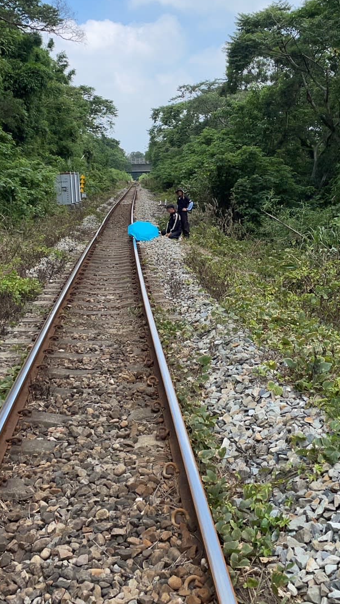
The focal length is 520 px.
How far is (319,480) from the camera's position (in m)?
3.18

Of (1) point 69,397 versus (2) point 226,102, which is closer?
(1) point 69,397

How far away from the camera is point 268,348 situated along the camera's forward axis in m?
5.28

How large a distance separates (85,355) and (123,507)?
8.20 ft

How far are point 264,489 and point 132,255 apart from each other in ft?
28.9

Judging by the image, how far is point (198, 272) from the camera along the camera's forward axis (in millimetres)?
9167

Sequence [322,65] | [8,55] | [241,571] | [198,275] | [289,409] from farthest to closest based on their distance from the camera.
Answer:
[8,55], [322,65], [198,275], [289,409], [241,571]

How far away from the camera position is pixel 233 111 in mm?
22356

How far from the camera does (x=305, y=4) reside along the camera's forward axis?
17.9 meters

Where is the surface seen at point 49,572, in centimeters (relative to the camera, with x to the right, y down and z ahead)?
(-59, 131, 270)

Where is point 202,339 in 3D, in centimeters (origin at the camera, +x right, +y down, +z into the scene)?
(37, 42, 599)

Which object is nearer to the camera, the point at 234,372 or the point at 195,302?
the point at 234,372

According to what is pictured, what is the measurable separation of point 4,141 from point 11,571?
54.0ft

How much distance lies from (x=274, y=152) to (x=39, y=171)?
29.4 feet

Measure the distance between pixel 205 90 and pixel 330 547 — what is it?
48.9 m

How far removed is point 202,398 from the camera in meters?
4.54

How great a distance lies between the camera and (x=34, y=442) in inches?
151

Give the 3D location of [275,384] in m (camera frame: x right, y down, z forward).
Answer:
(0.90, 0.69, 4.44)

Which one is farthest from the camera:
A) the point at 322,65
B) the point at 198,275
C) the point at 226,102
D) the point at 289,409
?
the point at 226,102

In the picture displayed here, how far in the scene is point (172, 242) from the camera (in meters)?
13.7

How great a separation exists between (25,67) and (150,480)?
20996 mm

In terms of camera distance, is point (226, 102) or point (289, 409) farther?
point (226, 102)

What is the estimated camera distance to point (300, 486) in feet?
10.4
